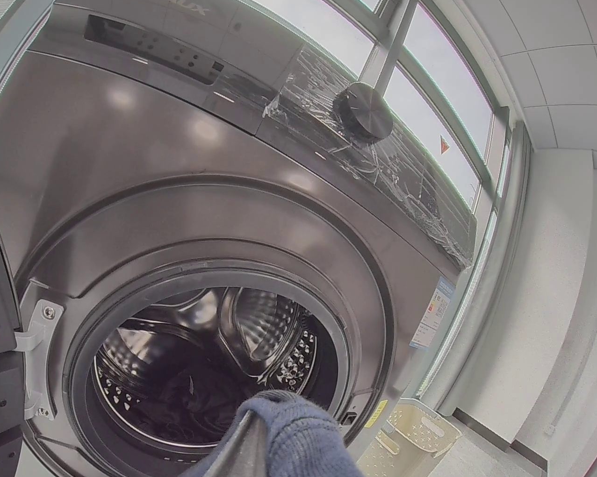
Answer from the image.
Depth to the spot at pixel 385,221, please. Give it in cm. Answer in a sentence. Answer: The distance between the lens and the spot at pixel 385,221 is 25.7 centimetres.
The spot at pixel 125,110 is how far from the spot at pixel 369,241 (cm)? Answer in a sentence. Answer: The direct distance between the spot at pixel 369,241 and the spot at pixel 125,110 works out to 24.5 centimetres.
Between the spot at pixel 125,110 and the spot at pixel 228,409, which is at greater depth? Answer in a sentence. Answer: From the camera's viewpoint, the farther of the spot at pixel 125,110 and the spot at pixel 228,409 is the spot at pixel 228,409.
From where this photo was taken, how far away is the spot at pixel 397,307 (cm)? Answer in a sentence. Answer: In this image, the depth of the spot at pixel 397,307 is roughly 29.0 centimetres.
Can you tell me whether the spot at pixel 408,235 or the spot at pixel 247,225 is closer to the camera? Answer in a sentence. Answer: Out of the spot at pixel 408,235 and the spot at pixel 247,225, closest to the camera is the spot at pixel 247,225.
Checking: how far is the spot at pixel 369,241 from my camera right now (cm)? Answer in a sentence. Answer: Measured from the camera, the spot at pixel 369,241 is 25.3 centimetres away.
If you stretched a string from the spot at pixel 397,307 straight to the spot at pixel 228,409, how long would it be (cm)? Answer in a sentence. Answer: Taking depth into account, the spot at pixel 397,307 and the spot at pixel 228,409 are 31.5 centimetres apart.
